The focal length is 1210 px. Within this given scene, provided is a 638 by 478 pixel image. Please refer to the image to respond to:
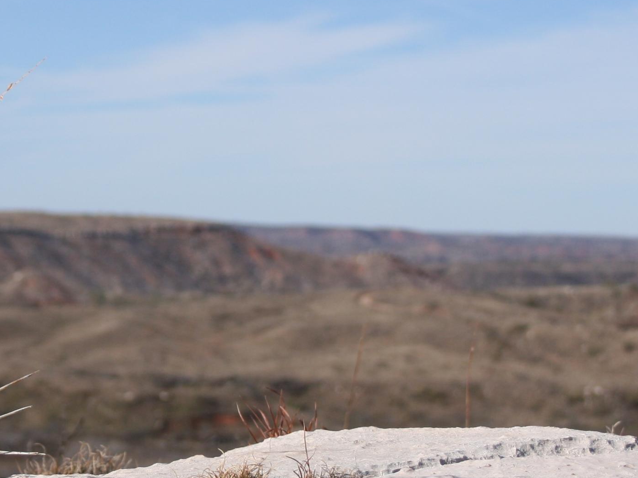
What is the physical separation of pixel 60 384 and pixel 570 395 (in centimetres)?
802

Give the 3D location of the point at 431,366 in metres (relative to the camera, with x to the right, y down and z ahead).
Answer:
(1.90, 2.21, 21.27)

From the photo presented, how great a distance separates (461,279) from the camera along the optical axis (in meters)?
57.8

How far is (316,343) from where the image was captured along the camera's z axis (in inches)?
979

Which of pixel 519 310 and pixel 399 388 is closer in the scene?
pixel 399 388

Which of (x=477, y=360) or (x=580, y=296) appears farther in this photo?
(x=580, y=296)

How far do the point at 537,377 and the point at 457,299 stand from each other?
881 cm

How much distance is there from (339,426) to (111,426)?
334 centimetres

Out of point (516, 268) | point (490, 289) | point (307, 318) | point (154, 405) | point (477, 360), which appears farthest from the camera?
point (516, 268)

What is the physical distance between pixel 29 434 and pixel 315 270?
37.1 m

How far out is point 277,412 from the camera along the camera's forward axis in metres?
5.46

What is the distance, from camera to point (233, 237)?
5350cm

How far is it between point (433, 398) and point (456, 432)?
1436cm

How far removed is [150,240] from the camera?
50.8 meters

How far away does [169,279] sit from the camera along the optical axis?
157 ft

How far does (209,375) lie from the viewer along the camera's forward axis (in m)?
21.3

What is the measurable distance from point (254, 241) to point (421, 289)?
22663 mm

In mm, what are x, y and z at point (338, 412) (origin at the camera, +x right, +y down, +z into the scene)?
(259, 2518, 17602)

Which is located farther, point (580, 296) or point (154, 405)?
point (580, 296)

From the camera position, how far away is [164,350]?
24201 mm

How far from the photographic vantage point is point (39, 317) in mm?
27098

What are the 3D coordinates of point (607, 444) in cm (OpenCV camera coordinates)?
(101, 74, 447)

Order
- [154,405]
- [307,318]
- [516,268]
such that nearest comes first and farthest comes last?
1. [154,405]
2. [307,318]
3. [516,268]
